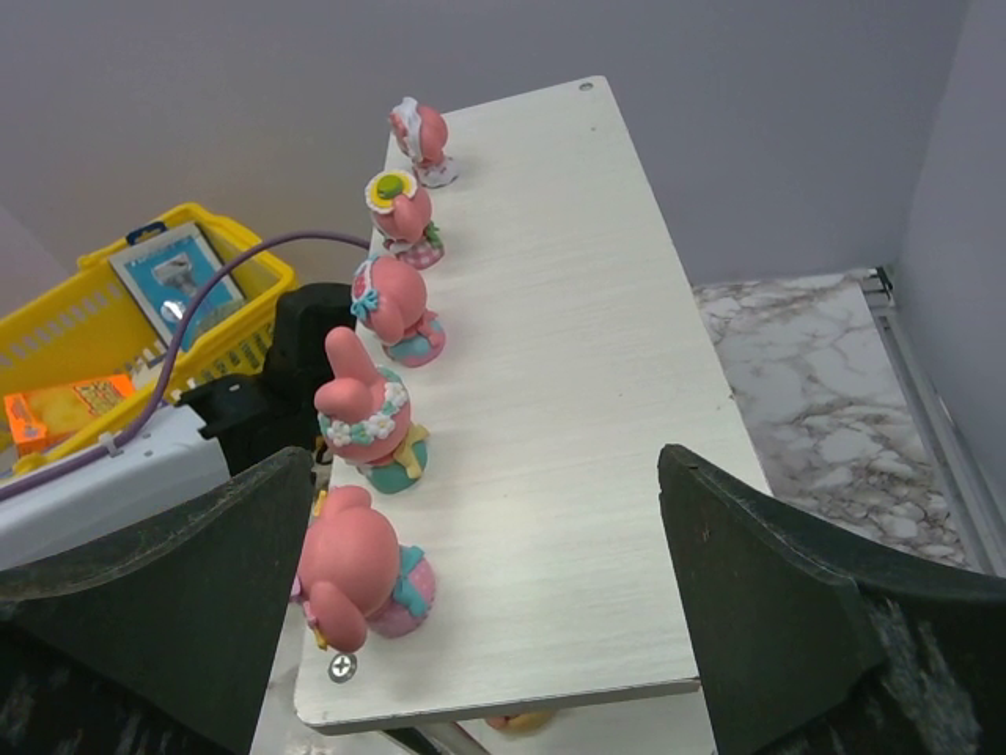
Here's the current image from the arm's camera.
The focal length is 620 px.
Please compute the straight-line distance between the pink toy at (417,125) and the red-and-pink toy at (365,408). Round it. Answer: I get 26 cm.
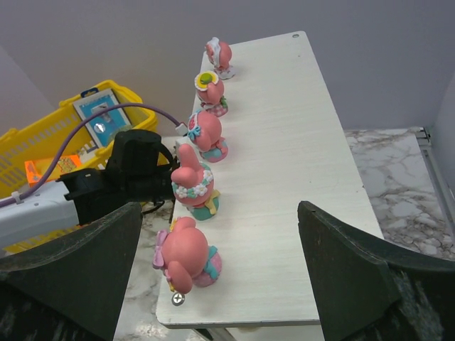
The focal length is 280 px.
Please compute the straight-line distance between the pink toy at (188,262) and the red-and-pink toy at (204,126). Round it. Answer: I get 16 cm.
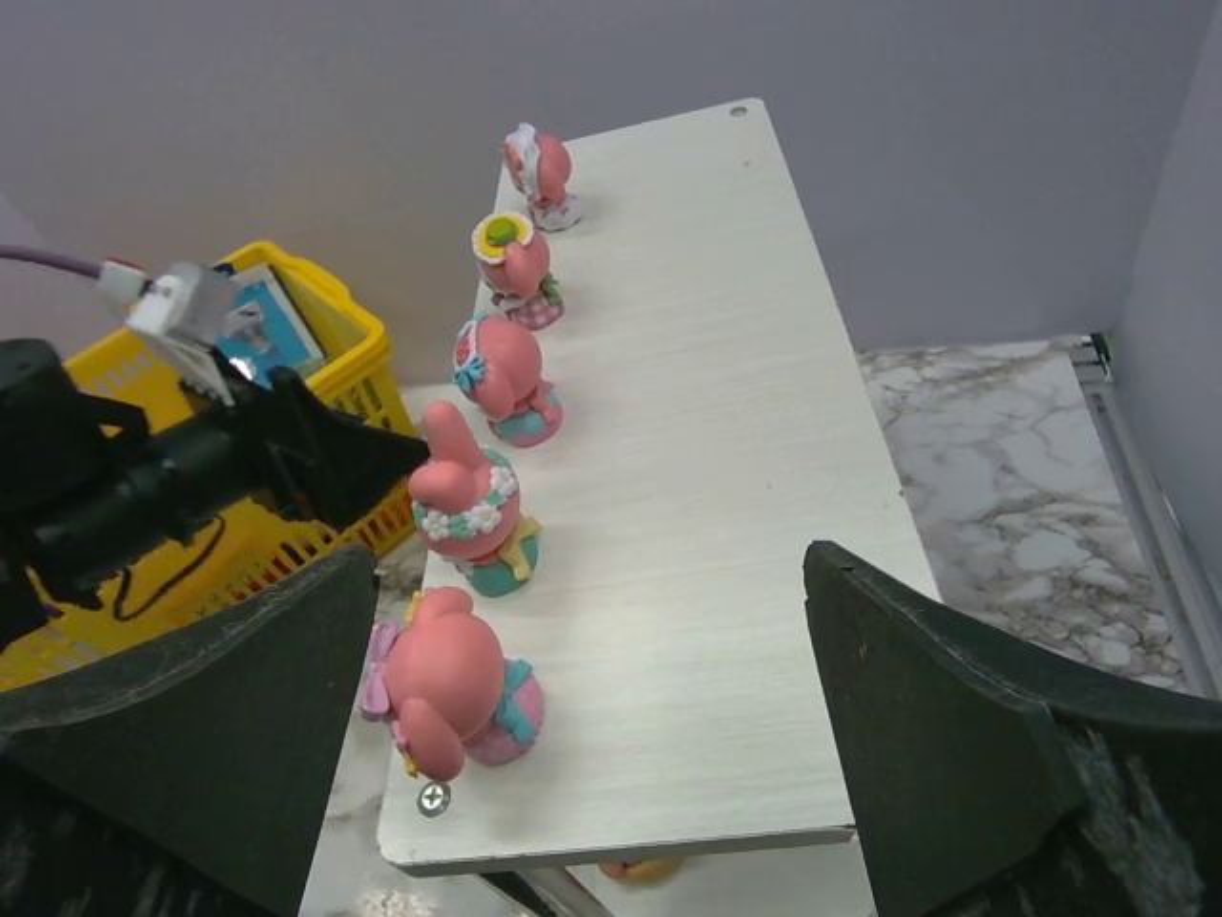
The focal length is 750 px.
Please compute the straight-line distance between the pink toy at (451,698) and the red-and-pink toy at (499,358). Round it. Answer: I get 15 cm.
